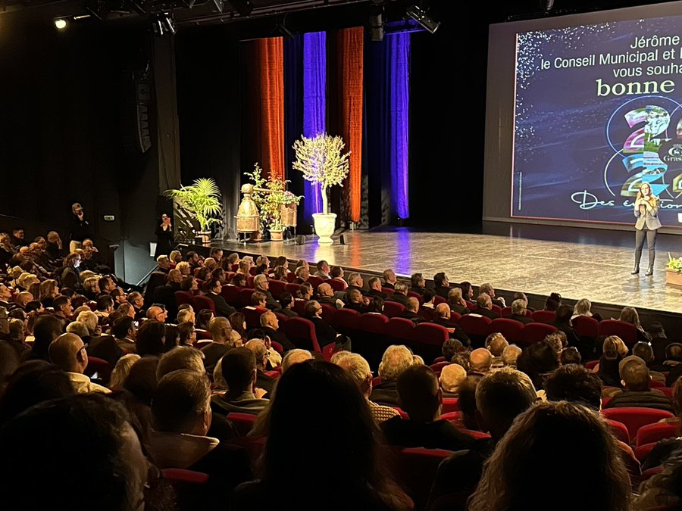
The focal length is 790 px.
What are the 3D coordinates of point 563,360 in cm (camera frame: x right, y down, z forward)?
(124, 59, 435)

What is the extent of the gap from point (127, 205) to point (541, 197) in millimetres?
7590

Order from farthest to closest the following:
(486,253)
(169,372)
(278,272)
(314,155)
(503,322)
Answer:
(314,155), (486,253), (278,272), (503,322), (169,372)

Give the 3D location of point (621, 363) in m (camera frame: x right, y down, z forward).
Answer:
(1.38, 0.53, 3.84)

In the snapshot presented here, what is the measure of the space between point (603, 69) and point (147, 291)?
915 centimetres

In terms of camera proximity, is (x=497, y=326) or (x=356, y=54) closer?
(x=497, y=326)

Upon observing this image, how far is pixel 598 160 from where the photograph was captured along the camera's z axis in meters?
14.0

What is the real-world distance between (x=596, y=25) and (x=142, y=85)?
783 cm

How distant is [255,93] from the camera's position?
1518cm

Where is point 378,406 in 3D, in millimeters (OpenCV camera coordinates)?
(143, 576, 2985)

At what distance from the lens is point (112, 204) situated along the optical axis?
13127 mm

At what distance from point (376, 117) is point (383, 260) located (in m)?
5.78

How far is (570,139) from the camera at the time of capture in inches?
563

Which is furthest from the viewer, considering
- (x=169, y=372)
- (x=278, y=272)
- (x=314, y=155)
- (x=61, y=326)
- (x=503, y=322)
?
(x=314, y=155)

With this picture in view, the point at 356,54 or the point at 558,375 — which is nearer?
the point at 558,375

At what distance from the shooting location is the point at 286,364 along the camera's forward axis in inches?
147

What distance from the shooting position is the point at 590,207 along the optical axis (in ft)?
46.8

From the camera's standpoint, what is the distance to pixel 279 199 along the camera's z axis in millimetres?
13548

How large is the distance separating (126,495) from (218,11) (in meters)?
10.8

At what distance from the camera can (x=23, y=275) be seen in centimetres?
700

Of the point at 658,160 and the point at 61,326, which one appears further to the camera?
the point at 658,160

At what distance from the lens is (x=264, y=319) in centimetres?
570

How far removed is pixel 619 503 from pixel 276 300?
20.6 feet
